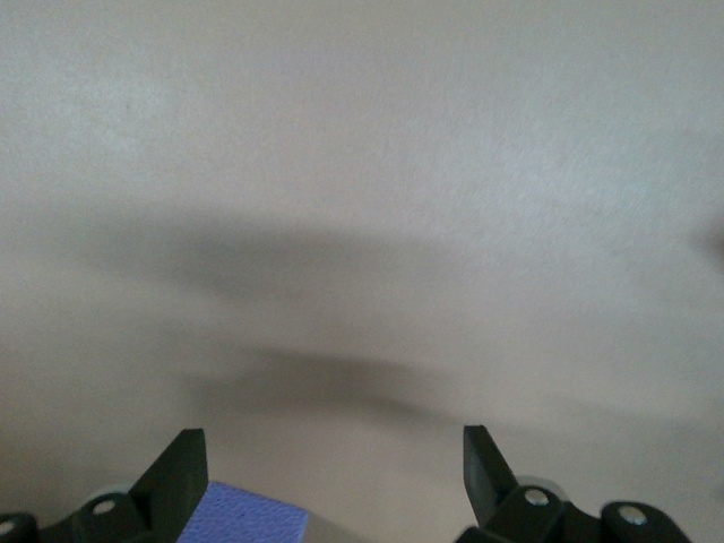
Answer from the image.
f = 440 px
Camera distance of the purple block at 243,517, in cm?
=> ~23.1 centimeters
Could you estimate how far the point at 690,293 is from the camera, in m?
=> ~0.213 meters
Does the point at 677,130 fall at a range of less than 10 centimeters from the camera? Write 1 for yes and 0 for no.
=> 0
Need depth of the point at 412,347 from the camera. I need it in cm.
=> ~22.7 centimeters
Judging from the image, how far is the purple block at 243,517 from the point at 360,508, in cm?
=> ~6.2 centimeters
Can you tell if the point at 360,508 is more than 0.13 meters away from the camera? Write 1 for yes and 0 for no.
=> 1
